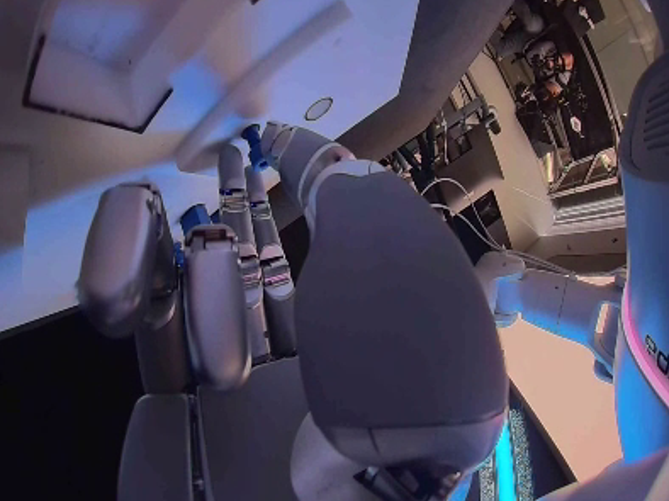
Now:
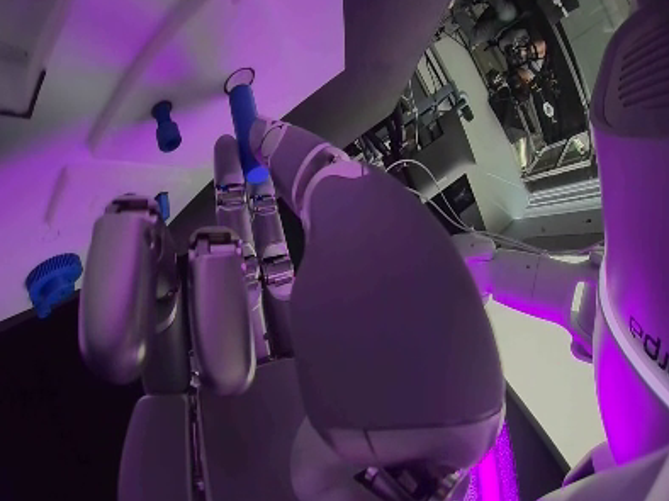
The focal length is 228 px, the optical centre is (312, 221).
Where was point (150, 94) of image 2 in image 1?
[243, 118]
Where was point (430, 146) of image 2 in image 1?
[458, 160]
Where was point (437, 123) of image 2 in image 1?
[465, 137]
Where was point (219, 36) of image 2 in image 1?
[314, 70]
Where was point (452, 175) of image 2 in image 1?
[479, 190]
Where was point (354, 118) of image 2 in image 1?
[394, 135]
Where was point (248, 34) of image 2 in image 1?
[335, 69]
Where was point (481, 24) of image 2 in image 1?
[508, 36]
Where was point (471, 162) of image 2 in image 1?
[498, 177]
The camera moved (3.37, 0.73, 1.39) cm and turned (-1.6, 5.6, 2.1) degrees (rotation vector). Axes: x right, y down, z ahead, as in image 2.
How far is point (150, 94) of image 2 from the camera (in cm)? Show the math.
Match in image 1: (243, 118)
Lens distortion: too large to triangulate
Depth by eye ≈ 9.2 cm
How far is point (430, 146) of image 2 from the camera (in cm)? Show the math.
Match in image 1: (458, 160)
Lens distortion: too large to triangulate
Depth by eye ≈ 127.2 cm
